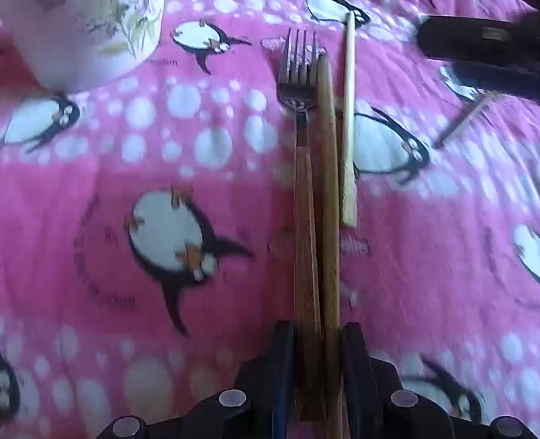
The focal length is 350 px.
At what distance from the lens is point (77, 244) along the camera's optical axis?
0.128 meters

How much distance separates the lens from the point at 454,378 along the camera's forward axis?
117mm

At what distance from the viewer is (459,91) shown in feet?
0.709

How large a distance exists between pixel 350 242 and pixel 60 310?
0.403ft

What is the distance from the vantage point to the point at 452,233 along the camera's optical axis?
0.500ft

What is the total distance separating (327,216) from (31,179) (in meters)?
0.142

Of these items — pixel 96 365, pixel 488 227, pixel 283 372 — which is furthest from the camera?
pixel 488 227

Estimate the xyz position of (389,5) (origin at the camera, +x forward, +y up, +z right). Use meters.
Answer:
(0.248, 0.190, 0.096)

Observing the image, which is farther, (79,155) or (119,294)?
(79,155)

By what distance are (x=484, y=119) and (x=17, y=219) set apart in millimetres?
284

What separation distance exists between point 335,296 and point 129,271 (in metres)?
0.080

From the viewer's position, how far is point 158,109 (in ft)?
0.549

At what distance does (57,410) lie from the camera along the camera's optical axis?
0.096m

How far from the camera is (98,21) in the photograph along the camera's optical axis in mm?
138

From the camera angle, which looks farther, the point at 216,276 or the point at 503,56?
the point at 216,276

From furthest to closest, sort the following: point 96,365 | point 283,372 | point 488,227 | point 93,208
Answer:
point 488,227, point 93,208, point 96,365, point 283,372

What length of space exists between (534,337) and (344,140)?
141 millimetres

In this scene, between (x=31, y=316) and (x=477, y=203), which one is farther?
(x=477, y=203)

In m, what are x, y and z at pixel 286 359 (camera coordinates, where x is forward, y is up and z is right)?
(0.091, -0.039, 0.004)

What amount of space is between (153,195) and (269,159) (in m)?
0.055

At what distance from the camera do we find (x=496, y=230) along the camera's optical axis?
0.516 feet

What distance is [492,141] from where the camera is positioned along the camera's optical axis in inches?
7.63

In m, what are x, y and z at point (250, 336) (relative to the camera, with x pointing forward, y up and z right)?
(0.121, -0.042, -0.008)
